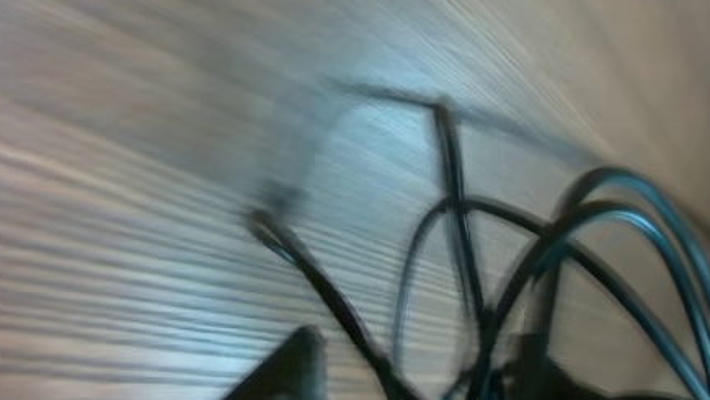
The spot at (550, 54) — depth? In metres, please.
0.30 metres

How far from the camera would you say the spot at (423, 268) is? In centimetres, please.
35 centimetres

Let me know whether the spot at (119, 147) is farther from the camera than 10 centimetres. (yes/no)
Yes

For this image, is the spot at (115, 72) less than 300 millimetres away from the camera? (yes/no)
Yes

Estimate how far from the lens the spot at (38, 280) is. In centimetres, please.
23 centimetres

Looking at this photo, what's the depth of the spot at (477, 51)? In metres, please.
0.27 metres

